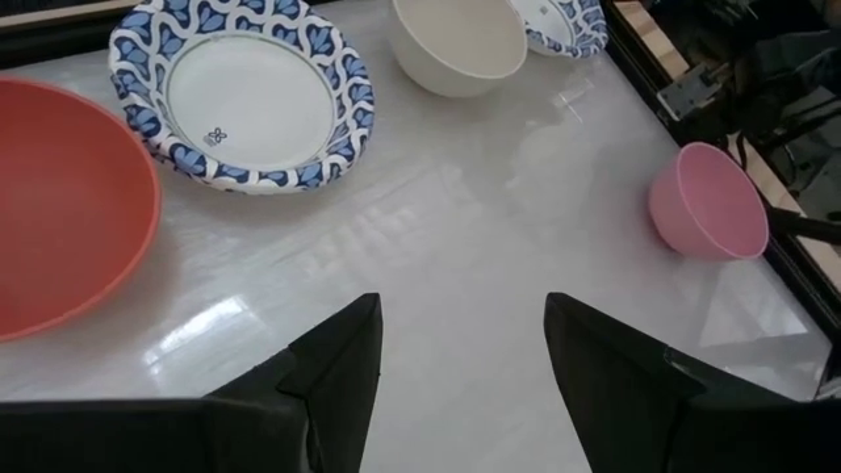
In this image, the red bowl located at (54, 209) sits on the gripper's left.
